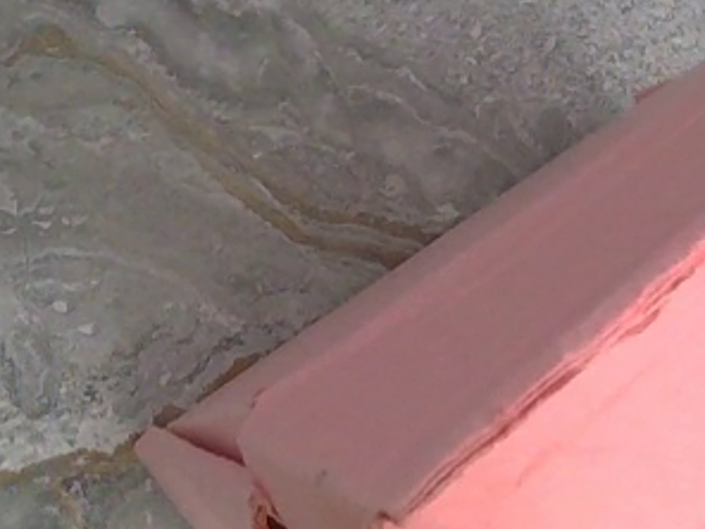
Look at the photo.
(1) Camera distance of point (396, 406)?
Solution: approximately 0.089 m
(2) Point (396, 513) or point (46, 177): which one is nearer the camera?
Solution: point (396, 513)
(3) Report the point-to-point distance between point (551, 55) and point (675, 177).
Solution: approximately 0.149 m
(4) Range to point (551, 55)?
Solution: approximately 0.249 m
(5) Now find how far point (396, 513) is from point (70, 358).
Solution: approximately 0.132 m
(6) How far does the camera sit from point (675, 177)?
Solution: approximately 0.108 m
